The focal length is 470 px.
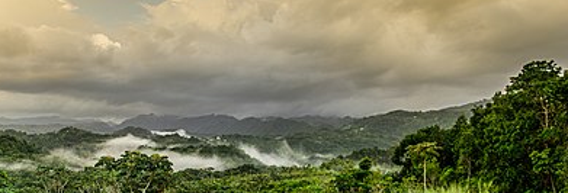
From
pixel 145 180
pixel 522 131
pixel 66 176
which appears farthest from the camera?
pixel 66 176

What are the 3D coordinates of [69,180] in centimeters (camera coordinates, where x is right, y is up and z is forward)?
(-2213, -866, 4670)

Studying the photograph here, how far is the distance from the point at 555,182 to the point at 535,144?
1.55 meters

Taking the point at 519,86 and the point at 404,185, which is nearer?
the point at 404,185

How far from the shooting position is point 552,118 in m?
17.6

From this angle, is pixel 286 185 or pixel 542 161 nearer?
pixel 542 161

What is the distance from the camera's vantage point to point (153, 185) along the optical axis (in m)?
31.5

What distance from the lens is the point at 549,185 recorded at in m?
16.9

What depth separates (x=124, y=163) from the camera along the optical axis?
2839 cm

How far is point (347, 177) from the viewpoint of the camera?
20.5 metres

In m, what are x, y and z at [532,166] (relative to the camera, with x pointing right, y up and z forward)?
(8.58, -2.44, 17.50)

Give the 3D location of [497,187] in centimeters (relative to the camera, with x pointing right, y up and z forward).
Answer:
(771, -335, 1815)

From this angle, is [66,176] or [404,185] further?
[66,176]

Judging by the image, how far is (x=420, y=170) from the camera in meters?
27.2

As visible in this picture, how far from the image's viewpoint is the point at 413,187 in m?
16.3

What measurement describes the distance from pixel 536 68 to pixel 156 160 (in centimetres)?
2094

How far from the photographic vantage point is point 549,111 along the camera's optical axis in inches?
689

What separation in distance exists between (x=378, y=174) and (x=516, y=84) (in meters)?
7.94

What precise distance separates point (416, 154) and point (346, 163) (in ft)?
12.0

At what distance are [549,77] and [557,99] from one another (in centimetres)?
147

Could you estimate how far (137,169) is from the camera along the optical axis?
2912 cm

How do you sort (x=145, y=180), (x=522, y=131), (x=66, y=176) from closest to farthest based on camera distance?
1. (x=522, y=131)
2. (x=145, y=180)
3. (x=66, y=176)

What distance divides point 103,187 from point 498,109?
32.5 m
